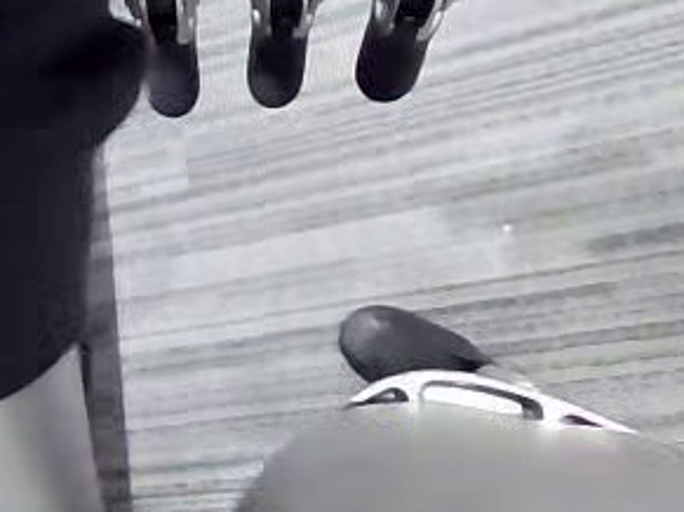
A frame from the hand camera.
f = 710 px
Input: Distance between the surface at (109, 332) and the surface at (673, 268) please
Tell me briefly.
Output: I'd say 46.3 cm.
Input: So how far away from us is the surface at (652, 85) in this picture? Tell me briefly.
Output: The depth is 55.9 cm.
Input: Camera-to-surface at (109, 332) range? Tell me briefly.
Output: 64.4 cm from the camera.
